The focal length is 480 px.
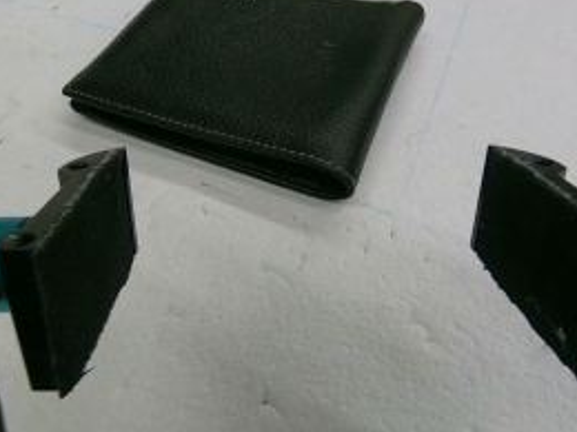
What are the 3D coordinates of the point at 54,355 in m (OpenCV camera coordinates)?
(-0.036, 0.021, 0.072)

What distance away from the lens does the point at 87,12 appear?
22.5 cm

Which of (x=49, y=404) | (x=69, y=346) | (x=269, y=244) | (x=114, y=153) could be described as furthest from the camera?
(x=269, y=244)

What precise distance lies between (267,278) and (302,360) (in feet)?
0.089

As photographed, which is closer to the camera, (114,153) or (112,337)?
(114,153)

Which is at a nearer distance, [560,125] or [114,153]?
[114,153]

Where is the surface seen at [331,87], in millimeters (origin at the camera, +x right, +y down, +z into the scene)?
(15, -45, 168)

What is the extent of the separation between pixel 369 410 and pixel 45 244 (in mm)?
90

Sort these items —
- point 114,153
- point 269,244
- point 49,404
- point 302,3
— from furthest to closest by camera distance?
point 302,3, point 269,244, point 49,404, point 114,153

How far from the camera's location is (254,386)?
0.418ft

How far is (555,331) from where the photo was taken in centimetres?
8.5

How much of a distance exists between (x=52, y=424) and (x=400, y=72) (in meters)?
0.173

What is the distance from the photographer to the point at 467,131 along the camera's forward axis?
0.180 meters

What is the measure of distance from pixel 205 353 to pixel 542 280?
3.36 inches

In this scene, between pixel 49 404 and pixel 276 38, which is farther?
pixel 276 38

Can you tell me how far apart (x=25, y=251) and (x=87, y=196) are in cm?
2.0

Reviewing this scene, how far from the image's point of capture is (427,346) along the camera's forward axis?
13.5 cm

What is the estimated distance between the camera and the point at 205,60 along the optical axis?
0.178 m

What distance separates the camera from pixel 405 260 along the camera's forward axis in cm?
15.0

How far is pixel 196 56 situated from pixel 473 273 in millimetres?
123

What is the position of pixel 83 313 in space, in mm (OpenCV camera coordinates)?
(-35, 17, 81)

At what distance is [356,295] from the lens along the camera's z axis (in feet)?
0.471

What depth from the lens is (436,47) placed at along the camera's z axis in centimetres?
20.8
